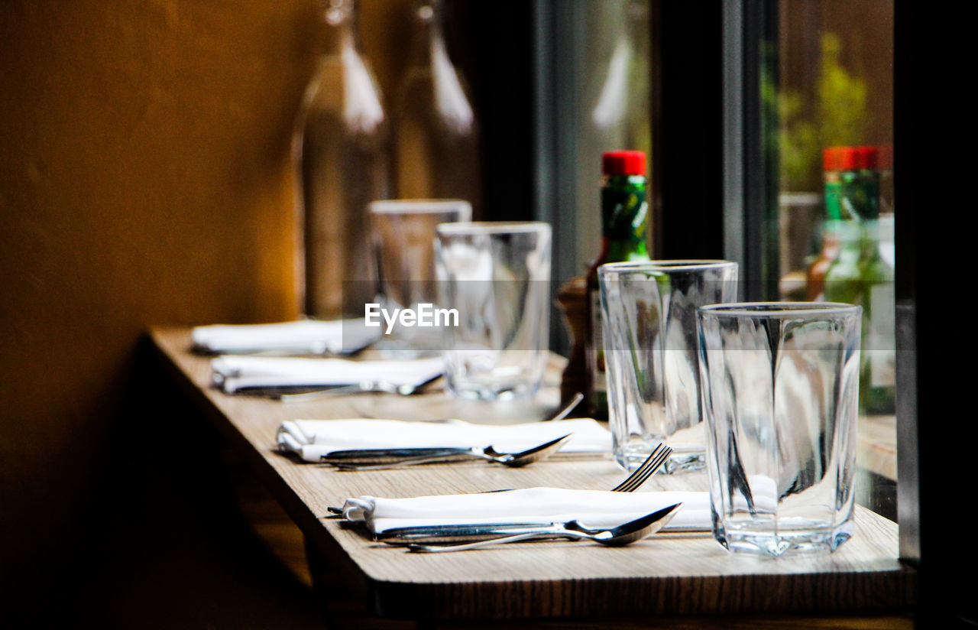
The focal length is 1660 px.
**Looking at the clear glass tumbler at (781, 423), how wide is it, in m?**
around 0.069 m

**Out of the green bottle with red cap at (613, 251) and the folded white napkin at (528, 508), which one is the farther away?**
the green bottle with red cap

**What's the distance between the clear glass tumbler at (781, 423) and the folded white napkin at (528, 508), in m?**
around 0.135 m

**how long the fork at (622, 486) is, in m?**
around 0.186 m

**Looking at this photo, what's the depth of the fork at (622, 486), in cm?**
around 88.4 cm

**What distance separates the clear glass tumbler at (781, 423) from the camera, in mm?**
around 778 mm

